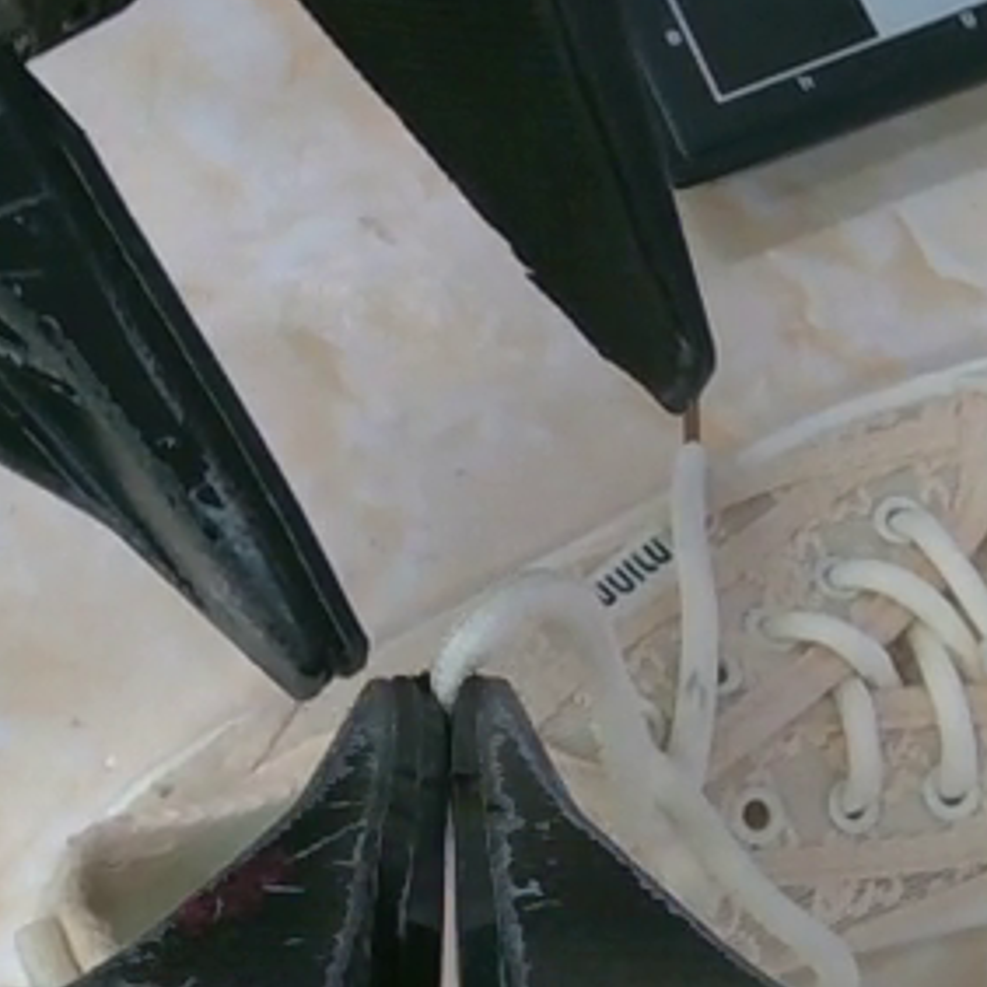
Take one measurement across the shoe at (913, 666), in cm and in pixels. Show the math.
Physical span ≈ 9.4 cm
Edges: (910, 940), (918, 380)
Span in the image = √((918 - 910)² + (940 - 380)²) = 560 px
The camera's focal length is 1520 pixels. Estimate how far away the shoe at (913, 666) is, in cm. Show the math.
Depth = focal length × physical span / span in the image = 1520 × 9.4 / 560 = 25.5 cm
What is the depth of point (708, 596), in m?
0.242
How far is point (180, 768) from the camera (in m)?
0.276
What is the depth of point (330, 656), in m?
0.143
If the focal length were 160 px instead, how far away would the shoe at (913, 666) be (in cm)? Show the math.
Depth = focal length × physical span / span in the image = 160 × 9.4 / 560 = 2.7 cm
